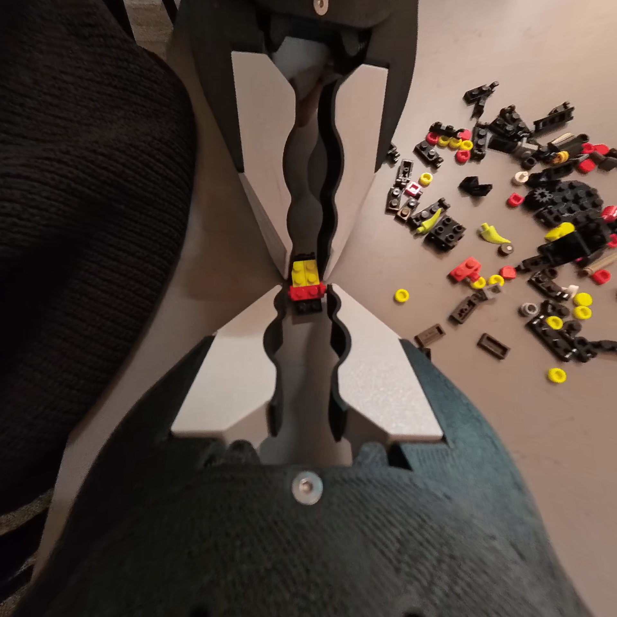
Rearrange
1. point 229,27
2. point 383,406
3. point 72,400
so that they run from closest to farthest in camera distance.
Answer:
point 383,406, point 229,27, point 72,400

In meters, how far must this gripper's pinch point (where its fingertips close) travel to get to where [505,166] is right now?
0.16

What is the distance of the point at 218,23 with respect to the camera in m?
0.09

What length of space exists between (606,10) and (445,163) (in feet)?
0.63

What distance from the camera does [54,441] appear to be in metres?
0.14

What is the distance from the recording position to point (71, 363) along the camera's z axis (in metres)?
0.13

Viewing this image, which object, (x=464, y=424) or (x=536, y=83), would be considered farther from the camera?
(x=536, y=83)

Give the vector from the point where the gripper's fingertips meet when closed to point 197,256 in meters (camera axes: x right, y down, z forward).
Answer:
(-0.073, -0.020, 0.019)

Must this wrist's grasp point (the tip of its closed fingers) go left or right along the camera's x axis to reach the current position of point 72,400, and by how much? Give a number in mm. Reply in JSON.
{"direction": "left", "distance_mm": 125}

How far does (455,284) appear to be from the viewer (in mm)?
162

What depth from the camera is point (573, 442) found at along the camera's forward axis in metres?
0.14

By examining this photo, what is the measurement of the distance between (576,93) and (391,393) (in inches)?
10.74

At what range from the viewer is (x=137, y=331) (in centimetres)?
15.2

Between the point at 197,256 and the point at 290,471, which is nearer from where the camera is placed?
the point at 290,471

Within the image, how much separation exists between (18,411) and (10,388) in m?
0.01

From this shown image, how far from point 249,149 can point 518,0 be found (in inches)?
11.04

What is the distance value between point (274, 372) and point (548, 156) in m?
0.23

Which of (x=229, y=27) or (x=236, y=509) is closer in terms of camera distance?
(x=236, y=509)

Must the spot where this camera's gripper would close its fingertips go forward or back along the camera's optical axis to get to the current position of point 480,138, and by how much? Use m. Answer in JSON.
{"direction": "forward", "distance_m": 0.027}

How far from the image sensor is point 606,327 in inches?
6.02

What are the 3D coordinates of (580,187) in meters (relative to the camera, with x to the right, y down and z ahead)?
(0.178, -0.079, 0.169)

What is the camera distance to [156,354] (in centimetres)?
15.9

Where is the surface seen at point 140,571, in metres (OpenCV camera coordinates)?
(-0.026, 0.041, 0.040)

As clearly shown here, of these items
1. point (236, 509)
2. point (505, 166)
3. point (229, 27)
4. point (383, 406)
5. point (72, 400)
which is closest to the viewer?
point (236, 509)

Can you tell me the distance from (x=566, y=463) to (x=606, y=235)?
0.435ft

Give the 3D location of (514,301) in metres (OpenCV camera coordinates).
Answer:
(0.126, -0.004, 0.159)

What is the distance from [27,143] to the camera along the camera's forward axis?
0.369 ft
